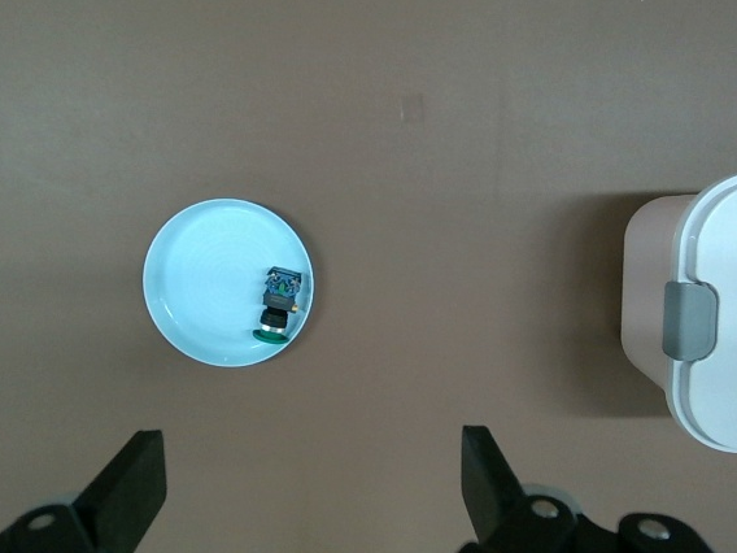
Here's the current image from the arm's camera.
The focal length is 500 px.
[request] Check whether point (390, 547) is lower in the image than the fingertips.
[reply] Yes.
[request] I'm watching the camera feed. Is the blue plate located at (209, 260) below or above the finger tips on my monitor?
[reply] Above.
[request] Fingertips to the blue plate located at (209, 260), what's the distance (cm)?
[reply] 42.1 centimeters.
